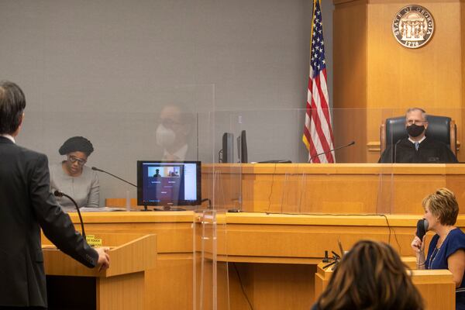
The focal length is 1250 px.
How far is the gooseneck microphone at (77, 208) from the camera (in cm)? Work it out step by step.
Edge pixels: (53, 191), (86, 239)
Actual size across the line of sight ≈ 29.5 cm
Size in pixels = √((86 − 53)² + (239 − 191)²) = 58 px
Depth = focal length × actual size / size in pixels = 1250 × 29.5 / 58 = 635.8 cm
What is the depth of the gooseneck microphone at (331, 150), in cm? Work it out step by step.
Edge pixels: (308, 161), (354, 144)
Actual size across the line of sight ≈ 37.7 cm
Size in pixels = √((354 − 308)² + (161 − 144)²) = 49 px
Depth = focal length × actual size / size in pixels = 1250 × 37.7 / 49 = 961.7 cm
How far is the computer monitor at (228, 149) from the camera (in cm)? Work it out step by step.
Edge pixels: (227, 132), (227, 163)
Actual size across the line of sight ≈ 22.7 cm
Size in pixels = 163 − 132 = 31 px
Depth = focal length × actual size / size in pixels = 1250 × 22.7 / 31 = 915.3 cm
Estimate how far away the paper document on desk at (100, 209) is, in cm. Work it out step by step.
Edge pixels: (79, 209), (125, 209)
Actual size across the line of sight ≈ 30.5 cm
Size in pixels = 125 − 79 = 46 px
Depth = focal length × actual size / size in pixels = 1250 × 30.5 / 46 = 828.8 cm
